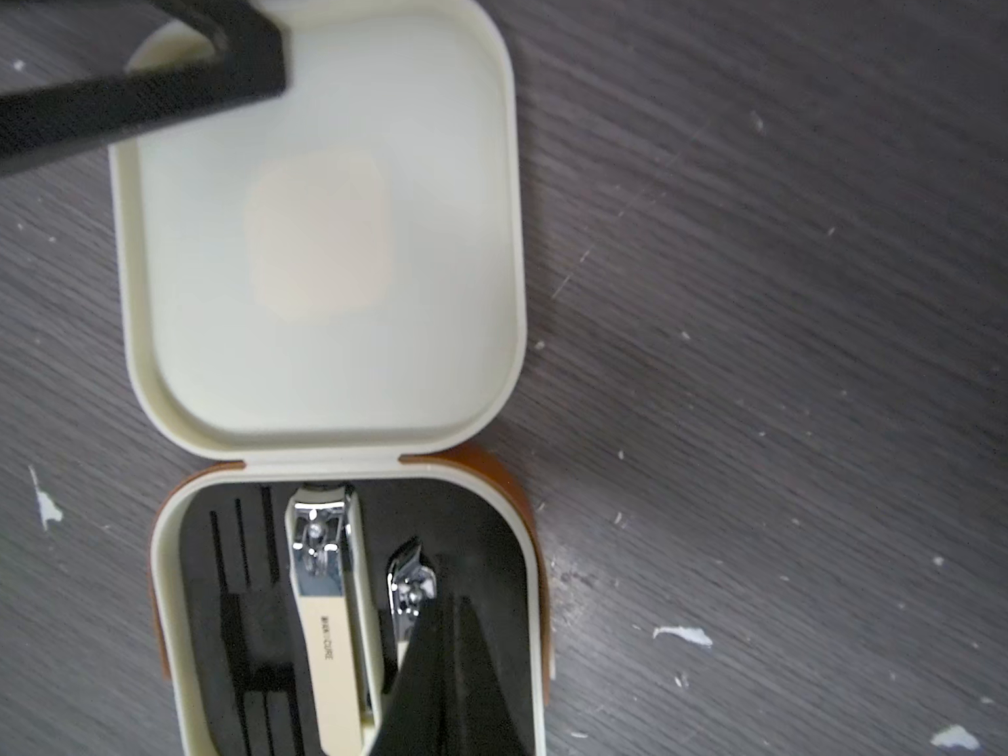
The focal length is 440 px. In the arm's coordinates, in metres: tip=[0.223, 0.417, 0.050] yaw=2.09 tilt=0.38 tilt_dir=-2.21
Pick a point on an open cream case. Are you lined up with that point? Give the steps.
Open cream case: pixel (432, 174)
Where the gripper would land: (480, 546)
Offset right in the picture ≈ -0.013 m
Offset up in the picture ≈ 0.094 m
Picture right, in the arm's axes = (cos(yaw), sin(yaw)) = (cos(2.09), sin(2.09)) = (-0.496, 0.868)
Picture up, in the arm's axes = (-sin(yaw), cos(yaw)) = (-0.868, -0.496)
Move = offset right × picture right + offset up × picture up = -0.013 × (-0.496, 0.868) + 0.094 × (-0.868, -0.496) = (-0.075, -0.058) m
Goal = tip + move = (0.223, 0.417) + (-0.075, -0.058) = (0.148, 0.359) m
Distance to move = √((-0.075)² + (-0.058)²) = 0.095 m
Lined up (within 0.02 m)? 0.095 ≥ 0.02, so no
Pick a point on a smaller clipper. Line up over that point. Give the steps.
Smaller clipper: pixel (409, 583)
Where the gripper would land: (480, 546)
Offset right in the picture ≈ -0.019 m
Offset up in the picture ≈ -0.010 m
Picture right, in the arm's axes = (cos(yaw), sin(yaw)) = (cos(2.09), sin(2.09)) = (-0.496, 0.868)
Picture up, in the arm's axes = (-sin(yaw), cos(yaw)) = (-0.868, -0.496)
Move = offset right × picture right + offset up × picture up = -0.019 × (-0.496, 0.868) + (-0.010) × (-0.868, -0.496) = (0.018, -0.012) m
Goal = tip + move = (0.223, 0.417) + (0.018, -0.012) = (0.241, 0.405) m
Distance to move = √(0.018² + (-0.012)²) = 0.022 m
Lined up before moving (within 0.02 m)? 0.022 ≥ 0.02, so no
